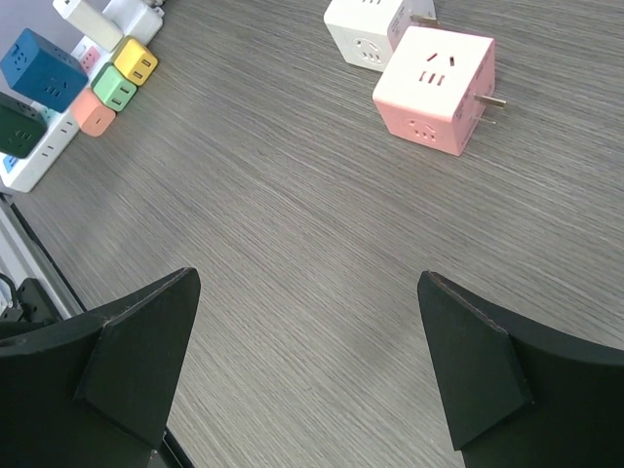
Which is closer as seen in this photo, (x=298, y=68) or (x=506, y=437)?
(x=506, y=437)

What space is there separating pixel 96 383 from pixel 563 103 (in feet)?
1.014

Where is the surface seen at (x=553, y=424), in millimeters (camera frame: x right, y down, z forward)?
(42, 33, 66)

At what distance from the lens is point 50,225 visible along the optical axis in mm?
483

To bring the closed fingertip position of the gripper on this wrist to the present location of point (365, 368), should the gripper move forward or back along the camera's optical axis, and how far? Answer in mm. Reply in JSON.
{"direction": "forward", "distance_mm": 125}

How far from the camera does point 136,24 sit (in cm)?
46.5

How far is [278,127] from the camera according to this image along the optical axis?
0.364 m

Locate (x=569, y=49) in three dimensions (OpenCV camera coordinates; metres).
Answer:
(0.182, -0.131, 0.268)

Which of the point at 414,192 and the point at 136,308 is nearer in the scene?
the point at 136,308

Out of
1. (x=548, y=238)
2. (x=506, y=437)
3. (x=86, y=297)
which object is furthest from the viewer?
(x=86, y=297)

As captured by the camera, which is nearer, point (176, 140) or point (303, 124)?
point (303, 124)

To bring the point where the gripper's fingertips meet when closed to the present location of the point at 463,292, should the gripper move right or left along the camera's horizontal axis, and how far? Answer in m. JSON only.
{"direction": "right", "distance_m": 0.049}

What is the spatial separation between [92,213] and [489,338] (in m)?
0.478

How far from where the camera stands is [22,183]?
1.666 ft

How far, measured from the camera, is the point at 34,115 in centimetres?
48.2

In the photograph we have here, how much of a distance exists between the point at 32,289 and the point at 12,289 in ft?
0.134

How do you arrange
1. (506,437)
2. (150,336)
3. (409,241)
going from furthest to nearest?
(409,241) > (150,336) > (506,437)

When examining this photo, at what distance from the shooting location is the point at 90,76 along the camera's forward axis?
1.562ft

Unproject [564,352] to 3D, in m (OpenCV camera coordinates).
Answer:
(0.047, 0.022, 0.070)

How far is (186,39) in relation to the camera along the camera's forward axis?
458 millimetres

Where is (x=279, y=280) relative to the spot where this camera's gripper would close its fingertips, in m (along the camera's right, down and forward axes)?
(-0.026, 0.021, 0.173)

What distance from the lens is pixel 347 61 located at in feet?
1.118

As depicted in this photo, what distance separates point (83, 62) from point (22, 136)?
0.121m

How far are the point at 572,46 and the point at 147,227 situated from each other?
1.335 feet

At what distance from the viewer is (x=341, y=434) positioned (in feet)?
0.886

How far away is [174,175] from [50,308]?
0.695 ft

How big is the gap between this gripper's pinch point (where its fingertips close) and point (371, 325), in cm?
14.7
